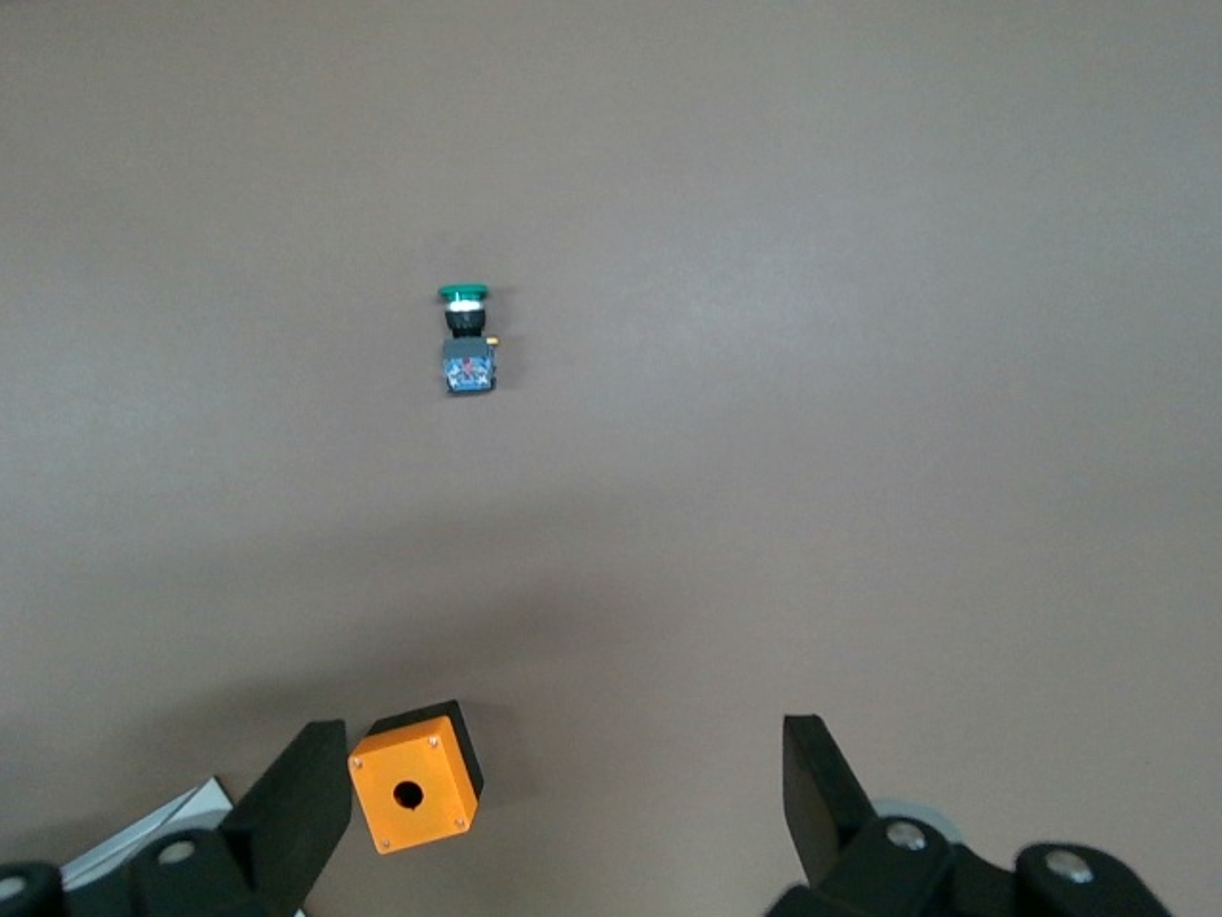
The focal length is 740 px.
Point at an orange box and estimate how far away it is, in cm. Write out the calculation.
Location: (417, 778)
Endpoints: (397, 717), (436, 839)
Apparent span = sqrt((436 - 397)**2 + (839 - 717)**2) = 128 px
True span ~ 9.4 cm
Distance from the camera = focal length * true span / apparent span = 740 * 9.4 / 128 = 54.3 cm
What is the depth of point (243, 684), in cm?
59.2
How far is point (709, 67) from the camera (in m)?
0.542
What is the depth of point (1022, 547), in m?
0.575
